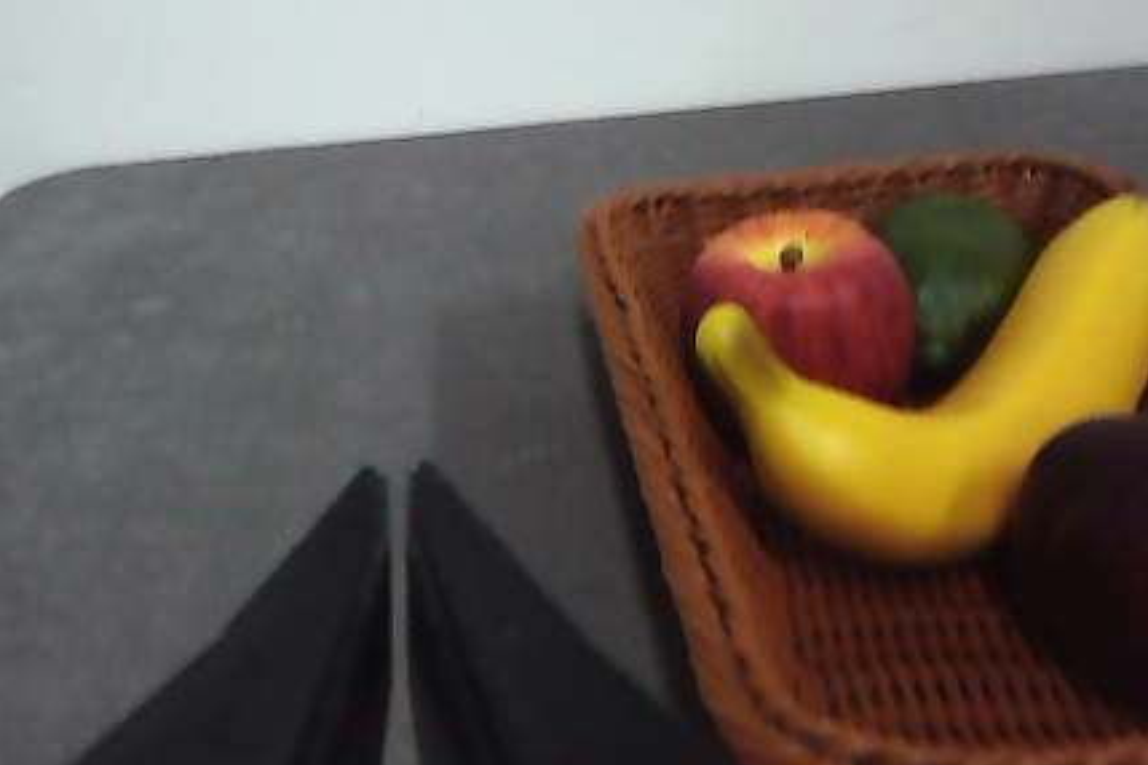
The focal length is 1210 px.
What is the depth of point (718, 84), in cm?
73.8
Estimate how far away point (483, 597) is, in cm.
9.3
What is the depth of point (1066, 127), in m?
0.643
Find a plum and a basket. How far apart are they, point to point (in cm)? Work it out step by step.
Plum: pixel (1138, 563), depth ≈ 25.8 cm
Basket: pixel (782, 702), depth ≈ 22.7 cm
Difference in the image plane ≈ 8.7 cm
Depth difference = 25.8 - 22.7 = 3.1 cm
Total distance = √(difference in the image plane² + depth difference²) = √(8.7² + 3.1²) = 9.2 cm
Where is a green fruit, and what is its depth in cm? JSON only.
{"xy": [959, 266], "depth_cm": 38.9}
